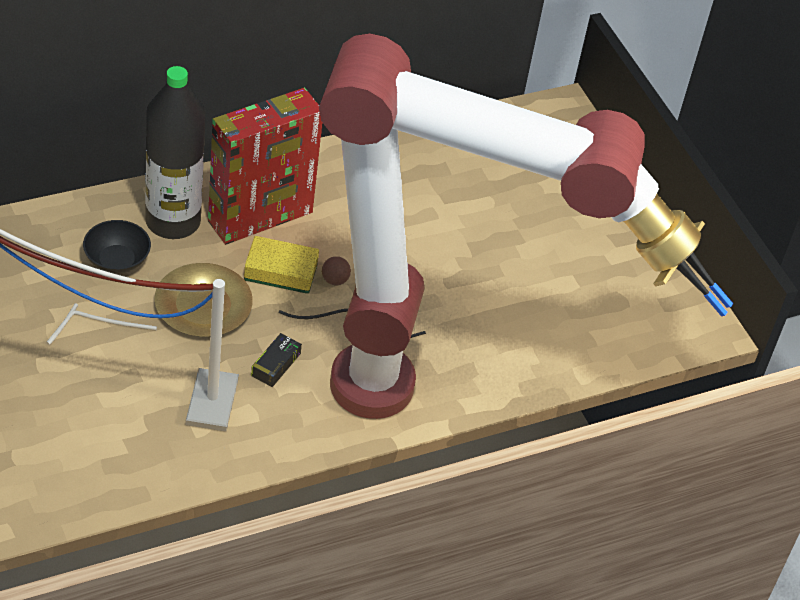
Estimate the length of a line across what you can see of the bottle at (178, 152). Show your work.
True size ≈ 8.6 cm
Opposite edges: (146, 152), (203, 152)
Apparent size = 203 - 146 = 57 px
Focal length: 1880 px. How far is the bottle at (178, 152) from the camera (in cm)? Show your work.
Distance from the camera = focal length * true size / apparent size = 1880 * 8.6 / 57 = 283.6 cm
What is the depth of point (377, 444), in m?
2.746
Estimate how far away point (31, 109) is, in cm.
311.2
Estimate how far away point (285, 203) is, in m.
2.981
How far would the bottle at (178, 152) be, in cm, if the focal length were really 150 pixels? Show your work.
Distance from the camera = focal length * true size / apparent size = 150 * 8.6 / 57 = 22.6 cm
